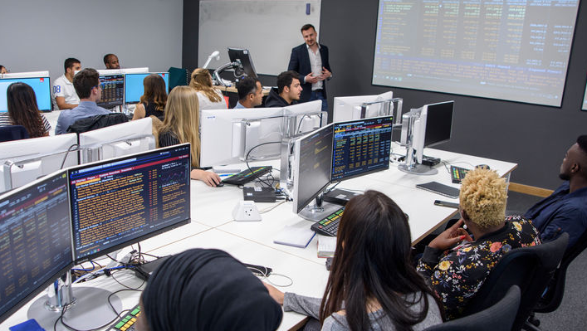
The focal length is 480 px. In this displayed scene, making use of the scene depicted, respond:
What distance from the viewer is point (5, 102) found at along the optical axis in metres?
4.22

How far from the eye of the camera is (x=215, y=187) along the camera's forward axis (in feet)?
9.37

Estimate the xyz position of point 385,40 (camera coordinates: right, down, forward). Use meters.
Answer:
(1.14, -1.55, 5.95)

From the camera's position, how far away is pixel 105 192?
1538 mm

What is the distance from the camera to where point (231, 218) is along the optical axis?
240cm

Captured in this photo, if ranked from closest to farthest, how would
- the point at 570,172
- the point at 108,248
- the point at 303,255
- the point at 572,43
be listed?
the point at 108,248
the point at 303,255
the point at 570,172
the point at 572,43

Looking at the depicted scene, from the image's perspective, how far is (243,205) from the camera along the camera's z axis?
7.94 feet

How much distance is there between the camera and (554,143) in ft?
16.7

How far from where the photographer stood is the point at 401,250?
1.31 meters

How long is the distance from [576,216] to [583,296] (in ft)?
4.36

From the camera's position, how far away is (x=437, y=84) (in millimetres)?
5682

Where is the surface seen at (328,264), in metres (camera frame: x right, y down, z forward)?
(0.14, 0.41, 1.97)

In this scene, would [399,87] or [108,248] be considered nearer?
[108,248]

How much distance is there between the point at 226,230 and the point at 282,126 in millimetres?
985

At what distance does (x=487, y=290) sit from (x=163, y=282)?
46.6 inches

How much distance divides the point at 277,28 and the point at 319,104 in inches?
158

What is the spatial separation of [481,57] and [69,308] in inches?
198

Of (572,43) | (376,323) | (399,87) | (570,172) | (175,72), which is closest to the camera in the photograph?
(376,323)

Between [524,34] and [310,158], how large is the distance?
388cm

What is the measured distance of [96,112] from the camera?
3775mm

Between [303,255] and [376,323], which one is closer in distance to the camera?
[376,323]

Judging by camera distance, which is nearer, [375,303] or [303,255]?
[375,303]

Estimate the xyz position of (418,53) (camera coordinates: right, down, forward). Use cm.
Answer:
(149, -134, 574)
